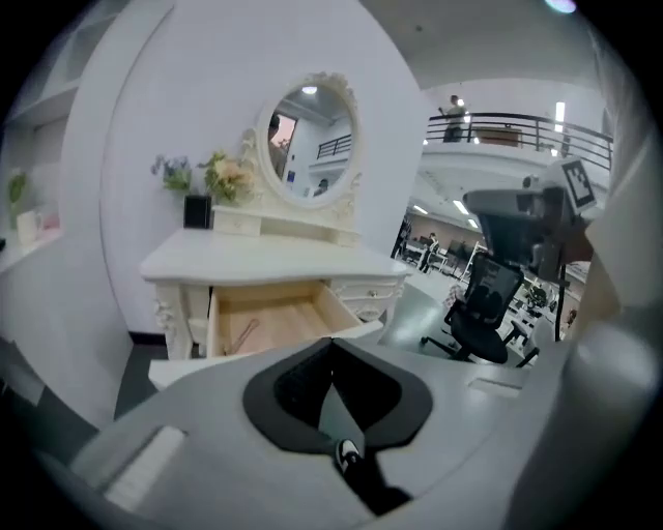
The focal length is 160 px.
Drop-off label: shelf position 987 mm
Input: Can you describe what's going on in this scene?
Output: A gripper reaches toward a white, ornate piece of furniture against a pale wall. Flowers stand on it, and to the right there are office chairs and a railed upper level. A few people are visible in the background.
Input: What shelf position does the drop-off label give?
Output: The label gives a shelf position of 987 mm.
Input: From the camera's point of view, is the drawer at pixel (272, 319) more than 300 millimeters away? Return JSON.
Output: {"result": true}
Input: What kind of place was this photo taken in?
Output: It looks like an indoor office or workspace with an upper level overlooking it.
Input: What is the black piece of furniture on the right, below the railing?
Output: A black office chair
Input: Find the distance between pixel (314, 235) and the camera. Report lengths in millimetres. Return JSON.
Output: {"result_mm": 814}
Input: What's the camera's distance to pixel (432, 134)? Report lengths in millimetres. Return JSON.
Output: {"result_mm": 2692}
